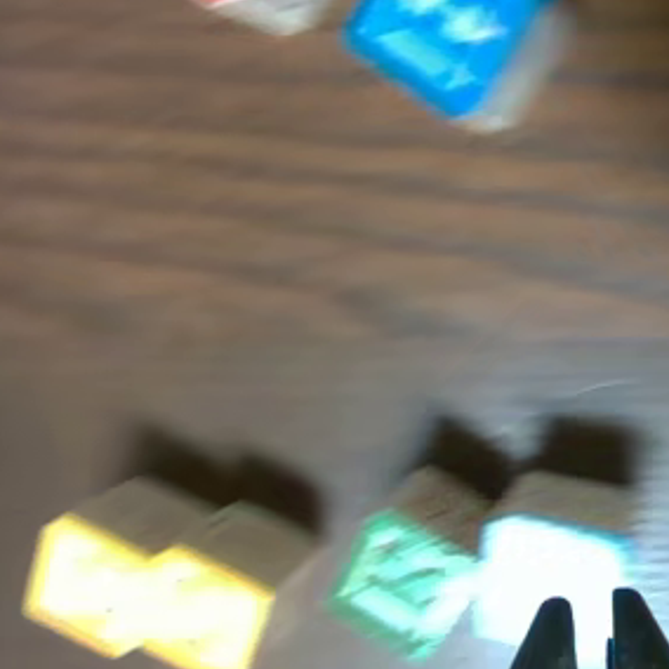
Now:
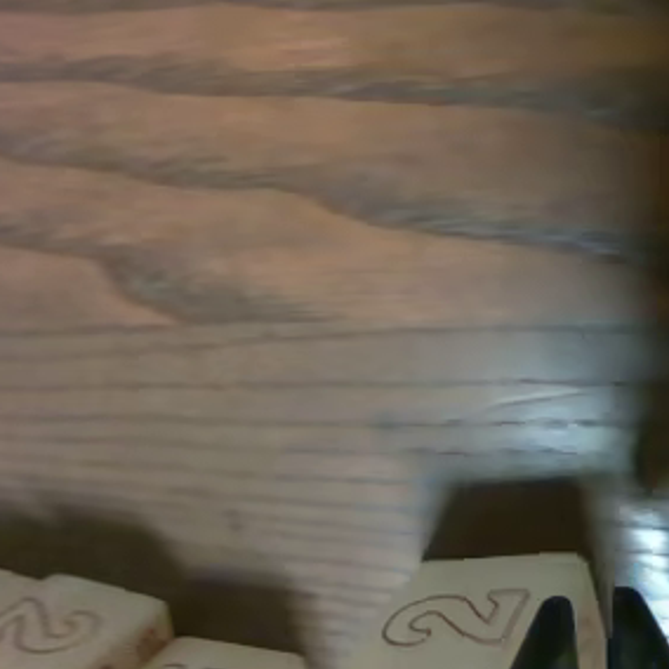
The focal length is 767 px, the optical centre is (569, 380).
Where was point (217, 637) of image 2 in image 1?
hidden
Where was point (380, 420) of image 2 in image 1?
[519, 398]
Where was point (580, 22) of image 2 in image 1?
[664, 179]
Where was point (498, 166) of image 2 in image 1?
[611, 250]
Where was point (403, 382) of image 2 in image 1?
[538, 374]
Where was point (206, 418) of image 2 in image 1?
[394, 398]
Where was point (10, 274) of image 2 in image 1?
[262, 301]
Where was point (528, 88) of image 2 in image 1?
[633, 210]
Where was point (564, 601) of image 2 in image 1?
on the gripper
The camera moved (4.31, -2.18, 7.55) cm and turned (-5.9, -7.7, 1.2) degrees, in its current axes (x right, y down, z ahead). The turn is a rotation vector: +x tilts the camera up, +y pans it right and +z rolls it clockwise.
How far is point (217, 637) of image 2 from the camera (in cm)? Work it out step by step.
In image 1: hidden, so can't triangulate
Depth by eye ≈ 14.7 cm
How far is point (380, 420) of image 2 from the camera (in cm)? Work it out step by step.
In image 1: (519, 398)
Lens distortion: small
Corrected for the turn = (519, 398) rotated by (5.9, 7.7, -1.2) degrees = (622, 319)
Disparity in x = 622 - 380 = 242 px
Pixels from centre = 622 - 569 = 53 px
Depth = (focal length · move right - pixels from centre · move ahead) / disparity = (767 · 4.31 - 53 · 7.55) / 242 = (3305.77 - 400.15) / 242 = 2905.62 / 242 = 12.0 cm
